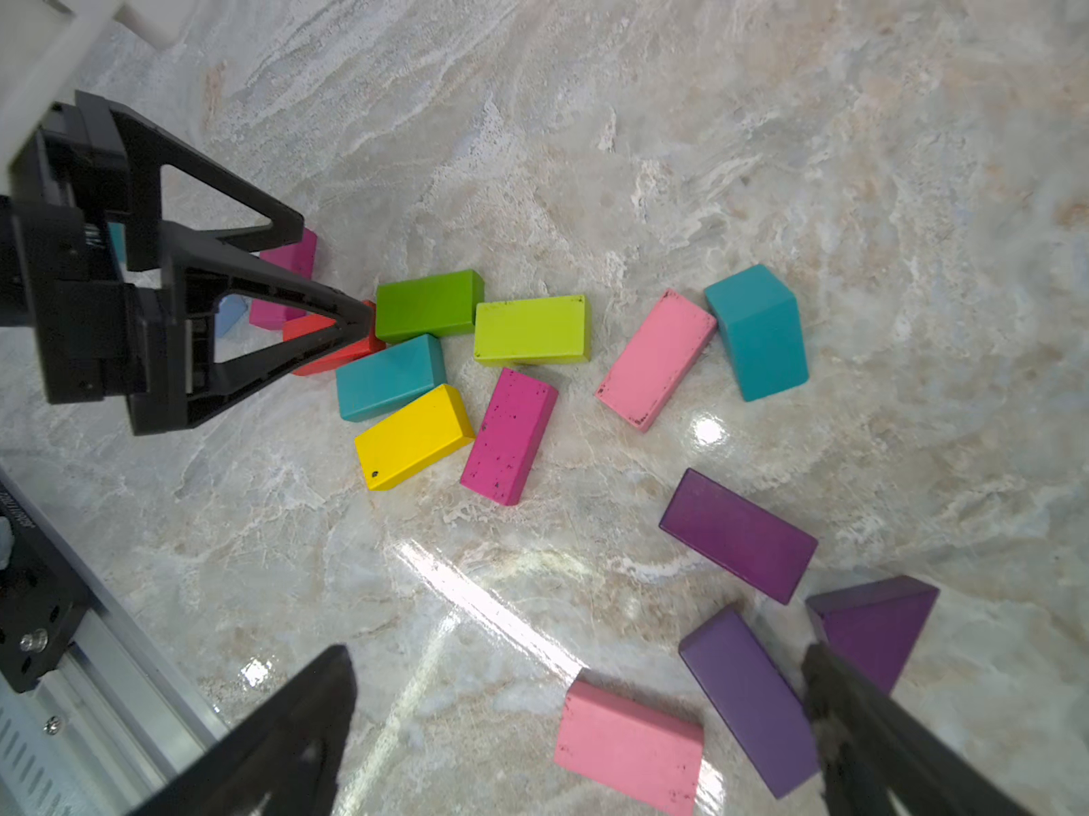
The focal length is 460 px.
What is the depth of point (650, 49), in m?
0.26
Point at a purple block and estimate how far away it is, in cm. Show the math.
Position in the image: (745, 699)
Endpoints: (724, 722), (786, 680)
Apparent size = √((786 - 724)² + (722 - 680)²) = 75 px
Real size ≈ 3.0 cm
Depth = focal length × real size / apparent size = 460 × 3.0 / 75 = 18.4 cm
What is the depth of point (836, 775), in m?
0.08
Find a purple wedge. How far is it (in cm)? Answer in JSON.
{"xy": [880, 630], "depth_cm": 16.5}
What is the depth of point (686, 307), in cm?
21.6
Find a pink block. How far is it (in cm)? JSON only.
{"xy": [628, 749], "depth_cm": 19.2}
